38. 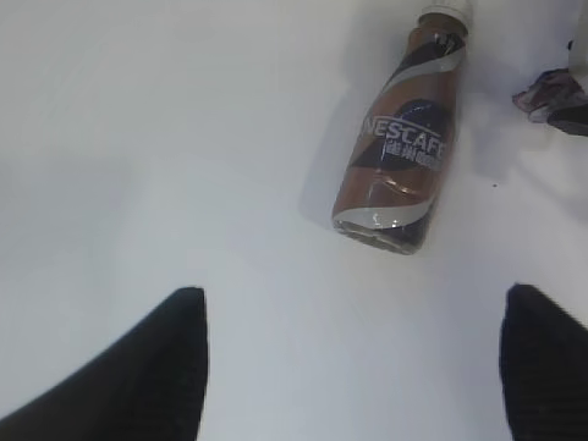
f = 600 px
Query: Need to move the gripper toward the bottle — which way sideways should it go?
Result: right
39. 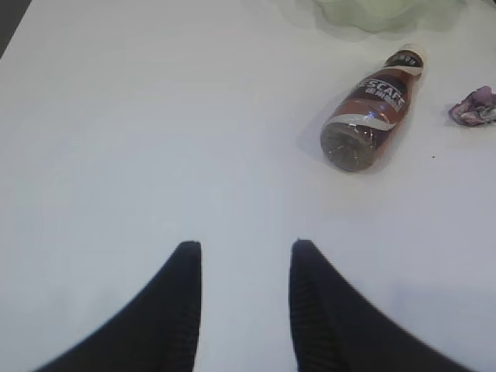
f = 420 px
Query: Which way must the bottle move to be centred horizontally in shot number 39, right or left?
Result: left
